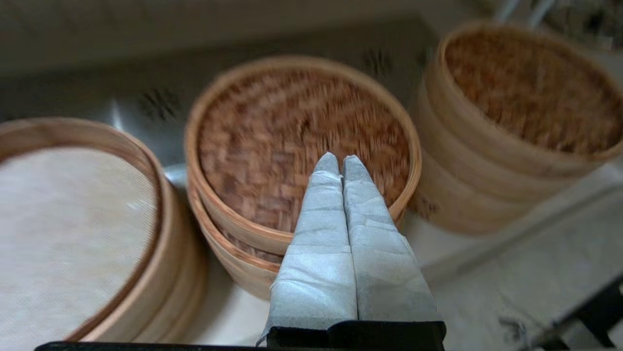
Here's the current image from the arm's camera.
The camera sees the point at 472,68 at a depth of 411 mm.
